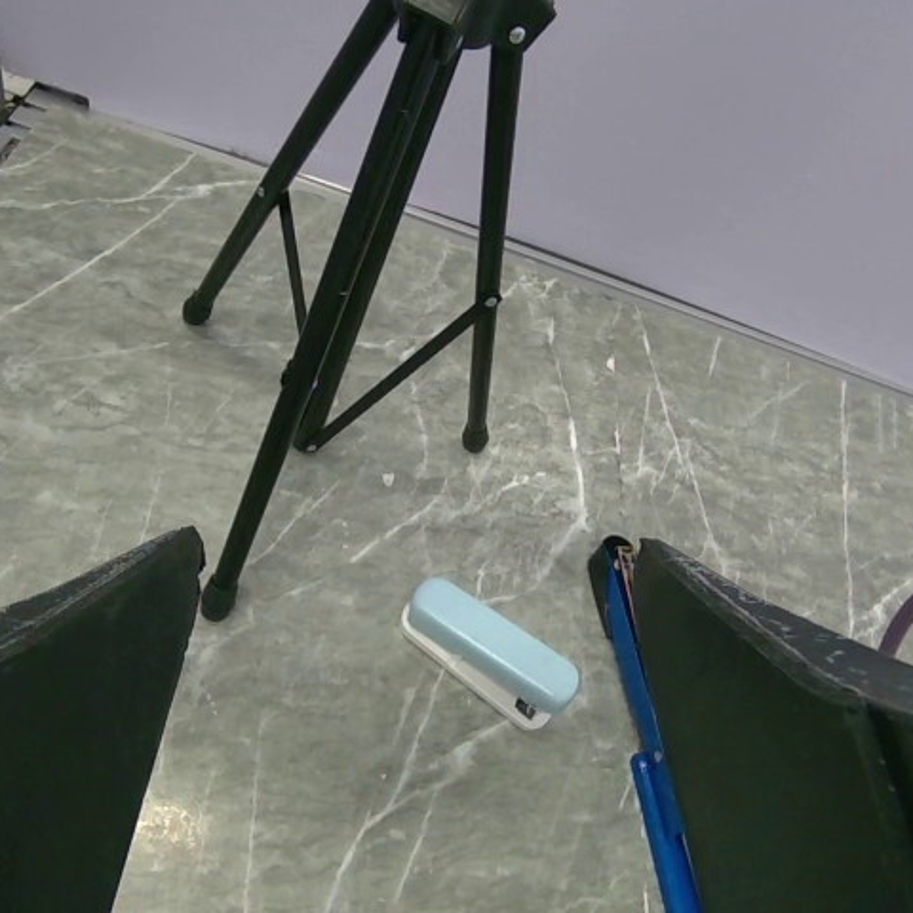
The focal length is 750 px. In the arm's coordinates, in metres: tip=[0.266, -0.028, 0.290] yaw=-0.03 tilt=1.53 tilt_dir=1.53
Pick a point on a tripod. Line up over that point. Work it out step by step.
Tripod: at (419, 90)
Where the gripper would land: (232, 822)
Error right in the image ≈ -0.007 m, ignoring height (the point only appears right of the landing spot because of the viewpoint)
Error up in the image ≈ 0.184 m
Image right, in the arm's axes = (cos(yaw), sin(yaw)) = (cos(-0.03), sin(-0.03)) = (1.000, -0.030)
Image up, in the arm's axes = (-sin(yaw), cos(yaw)) = (0.030, 1.000)
Move = error right · image right + error up · image up = -0.007 · (1.000, -0.030) + 0.184 · (0.030, 1.000) = (-0.001, 0.184) m
Target = tip + move = (0.266, -0.028) + (-0.001, 0.184) = (0.265, 0.156) m
Length of the move = √((-0.001)² + 0.184²) = 0.184 m
Already lined up (within 0.02 m)? 0.184 ≥ 0.02, so no
